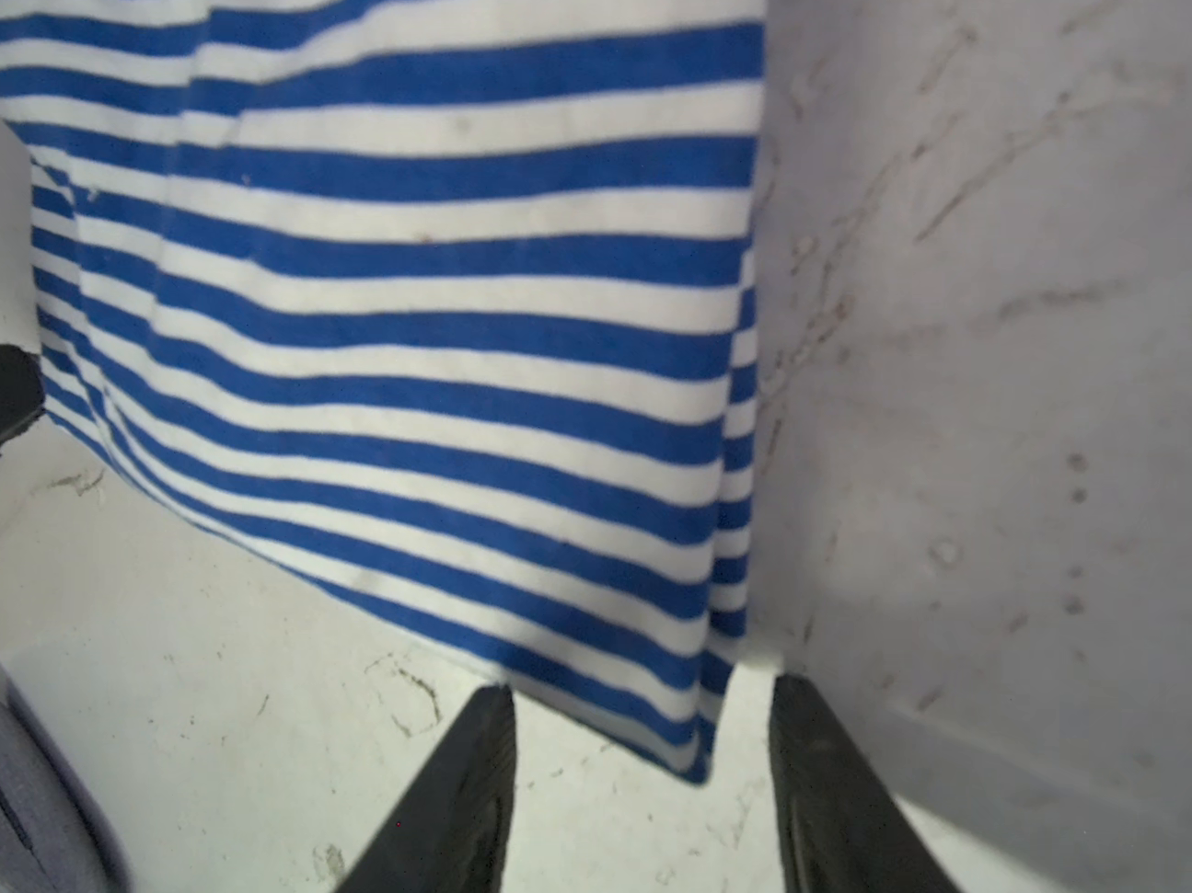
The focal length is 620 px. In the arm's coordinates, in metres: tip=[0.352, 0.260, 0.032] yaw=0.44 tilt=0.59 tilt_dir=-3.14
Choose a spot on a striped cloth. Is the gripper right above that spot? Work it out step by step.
Striped cloth: at (367, 69)
Spot straight below the gripper: (672, 659)
Error right in the image ≈ -0.025 m
Error up in the image ≈ 0.086 m
Image right, in the arm's axes = (cos(yaw), sin(yaw)) = (cos(0.44), sin(0.44)) = (0.905, 0.426)
Image up, in the arm's axes = (-sin(yaw), cos(yaw)) = (-0.426, 0.905)
Move = error right × image right + error up × image up = -0.025 × (0.905, 0.426) + 0.086 × (-0.426, 0.905) = (-0.059, 0.067) m
Target = tip + move = (0.352, 0.260) + (-0.059, 0.067) = (0.293, 0.327) m
Distance to move = √((-0.059)² + 0.067²) = 0.089 m
Lined up (within 0.02 m)? 0.089 ≥ 0.02, so no
